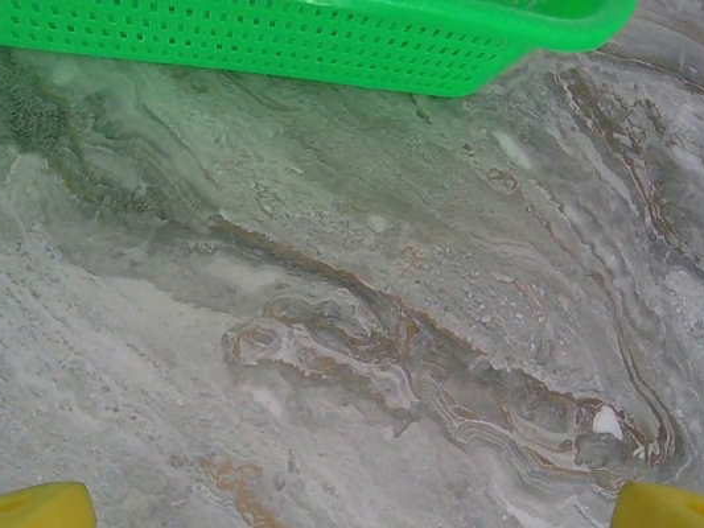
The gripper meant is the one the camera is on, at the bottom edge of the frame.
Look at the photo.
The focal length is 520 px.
### How far should you strafe to line up with the green basket located at (287, 32)? I need it in inches.
Should be 1.2 inches to the left.

### Would the gripper still be short of the green basket located at (287, 32) after advancing 4 inches in the direction it points? (Y/N)
Y.

